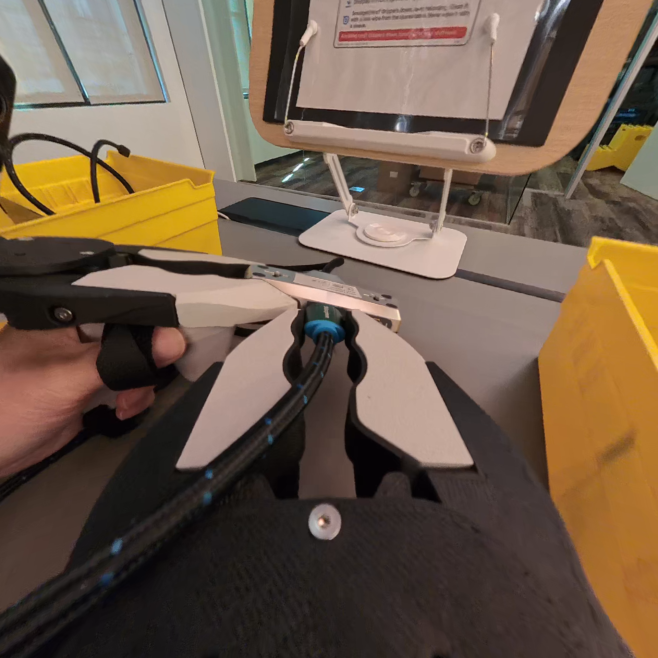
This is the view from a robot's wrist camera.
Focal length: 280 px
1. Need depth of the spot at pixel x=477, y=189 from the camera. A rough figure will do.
289 cm
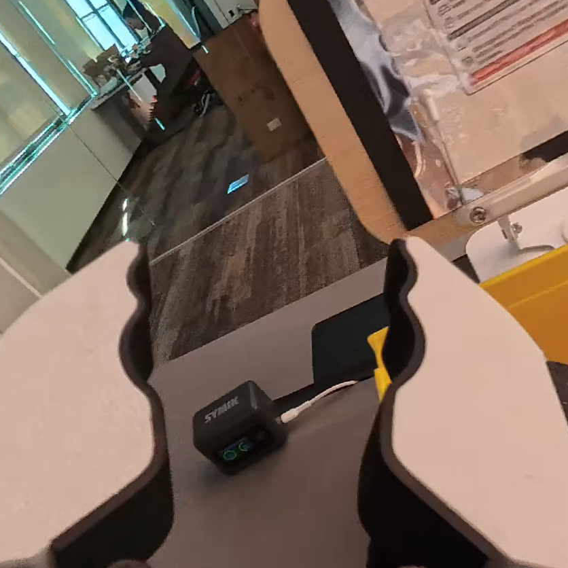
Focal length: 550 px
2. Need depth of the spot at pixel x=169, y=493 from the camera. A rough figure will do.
8 cm
